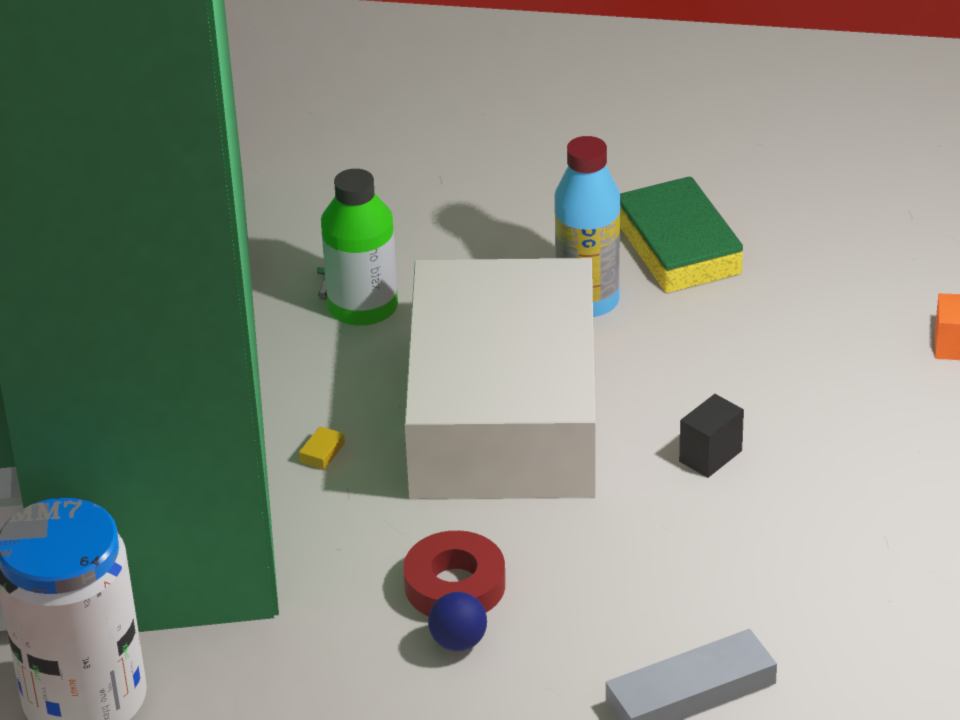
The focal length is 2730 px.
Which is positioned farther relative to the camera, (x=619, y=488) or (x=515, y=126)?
(x=515, y=126)

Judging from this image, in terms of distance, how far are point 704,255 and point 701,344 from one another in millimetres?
79

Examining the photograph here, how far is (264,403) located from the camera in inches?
80.34

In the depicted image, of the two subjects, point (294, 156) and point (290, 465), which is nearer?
point (290, 465)

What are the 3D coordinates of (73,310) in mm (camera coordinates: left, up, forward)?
(250, 30, 1679)

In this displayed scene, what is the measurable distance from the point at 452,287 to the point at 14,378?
422 mm

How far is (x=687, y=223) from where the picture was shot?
2.15 meters

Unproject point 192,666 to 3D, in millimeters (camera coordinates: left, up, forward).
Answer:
(193, -206, 1834)

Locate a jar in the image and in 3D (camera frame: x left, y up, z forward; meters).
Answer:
(70, 613), at (0.256, -0.158, 1.706)

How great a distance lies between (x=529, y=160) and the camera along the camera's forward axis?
7.445ft

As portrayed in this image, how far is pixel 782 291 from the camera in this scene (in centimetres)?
212.5

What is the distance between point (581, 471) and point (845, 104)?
54.1cm

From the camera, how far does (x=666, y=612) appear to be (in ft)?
6.10

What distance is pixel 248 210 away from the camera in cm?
222.7

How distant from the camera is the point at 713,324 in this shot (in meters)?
2.10

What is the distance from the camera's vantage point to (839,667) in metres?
1.81

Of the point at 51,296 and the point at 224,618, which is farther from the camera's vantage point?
the point at 224,618

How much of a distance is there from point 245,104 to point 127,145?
0.74m
